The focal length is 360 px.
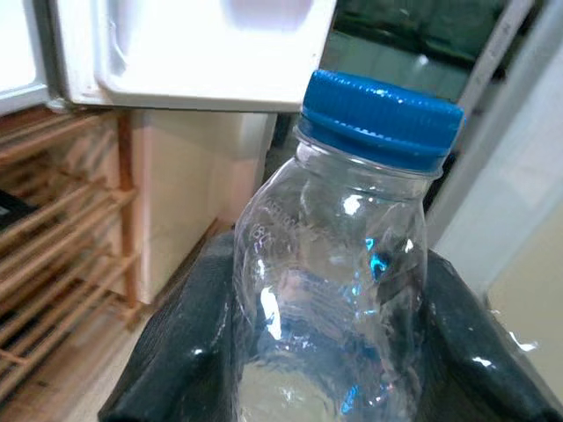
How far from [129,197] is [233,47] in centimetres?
33.8

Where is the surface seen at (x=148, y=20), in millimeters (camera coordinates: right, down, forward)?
(-148, -206, 387)

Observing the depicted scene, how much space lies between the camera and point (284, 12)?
45.1 centimetres

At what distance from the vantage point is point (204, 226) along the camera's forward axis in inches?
39.43

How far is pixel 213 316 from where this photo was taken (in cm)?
6.0

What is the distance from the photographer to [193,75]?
442 millimetres

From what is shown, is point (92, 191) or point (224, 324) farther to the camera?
point (92, 191)

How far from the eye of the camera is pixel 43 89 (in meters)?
0.363

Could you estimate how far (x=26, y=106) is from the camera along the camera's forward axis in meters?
0.373

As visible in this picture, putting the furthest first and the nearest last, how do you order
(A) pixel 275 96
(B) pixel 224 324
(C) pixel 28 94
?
(A) pixel 275 96 > (C) pixel 28 94 > (B) pixel 224 324

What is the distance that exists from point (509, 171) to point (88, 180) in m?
1.022

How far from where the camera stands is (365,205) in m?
0.071

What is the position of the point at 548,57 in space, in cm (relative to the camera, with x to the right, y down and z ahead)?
(64.5, -37.3, 86.9)

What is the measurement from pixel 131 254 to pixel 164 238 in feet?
0.310

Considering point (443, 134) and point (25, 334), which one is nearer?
point (443, 134)

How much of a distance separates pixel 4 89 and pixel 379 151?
1.437 feet

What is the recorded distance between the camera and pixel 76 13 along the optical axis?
362 mm

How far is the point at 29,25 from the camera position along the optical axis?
332mm

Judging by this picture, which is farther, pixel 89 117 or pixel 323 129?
pixel 89 117

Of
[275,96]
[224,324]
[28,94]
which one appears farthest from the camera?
[275,96]

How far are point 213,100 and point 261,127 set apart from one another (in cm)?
58.1

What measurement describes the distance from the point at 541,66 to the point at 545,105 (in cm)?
9.7

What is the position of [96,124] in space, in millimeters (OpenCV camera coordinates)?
(-225, -103, 426)
